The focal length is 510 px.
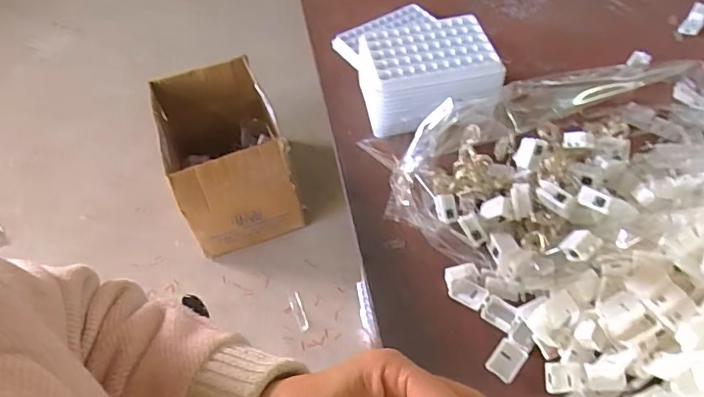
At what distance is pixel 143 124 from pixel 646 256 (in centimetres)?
153.9

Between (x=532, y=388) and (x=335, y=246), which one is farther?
(x=335, y=246)

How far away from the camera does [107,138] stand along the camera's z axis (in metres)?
1.614

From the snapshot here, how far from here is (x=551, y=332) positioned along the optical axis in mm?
379

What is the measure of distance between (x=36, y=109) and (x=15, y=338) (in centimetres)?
182.0

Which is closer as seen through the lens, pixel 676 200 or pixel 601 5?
pixel 676 200

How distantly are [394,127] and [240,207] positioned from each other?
2.478 feet

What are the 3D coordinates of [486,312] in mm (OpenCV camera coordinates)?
(106, 90, 404)

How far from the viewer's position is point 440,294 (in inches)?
16.62

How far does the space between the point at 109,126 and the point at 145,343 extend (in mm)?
1489

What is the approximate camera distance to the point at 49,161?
1.610m

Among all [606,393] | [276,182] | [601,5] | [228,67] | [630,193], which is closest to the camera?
[606,393]

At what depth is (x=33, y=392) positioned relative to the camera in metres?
0.222

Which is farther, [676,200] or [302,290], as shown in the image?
[302,290]

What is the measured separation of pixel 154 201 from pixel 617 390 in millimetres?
1292

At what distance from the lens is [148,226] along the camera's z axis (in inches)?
55.14

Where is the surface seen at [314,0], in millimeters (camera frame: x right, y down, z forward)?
(-51, -270, 699)

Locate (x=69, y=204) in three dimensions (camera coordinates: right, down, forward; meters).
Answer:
(-0.824, 0.017, 1.494)

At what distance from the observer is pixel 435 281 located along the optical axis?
0.428 m

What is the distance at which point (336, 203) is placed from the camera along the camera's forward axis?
1548 millimetres

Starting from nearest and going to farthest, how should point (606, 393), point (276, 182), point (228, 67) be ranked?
point (606, 393), point (276, 182), point (228, 67)

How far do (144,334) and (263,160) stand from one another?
0.843 meters

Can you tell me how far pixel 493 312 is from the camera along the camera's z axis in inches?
15.91
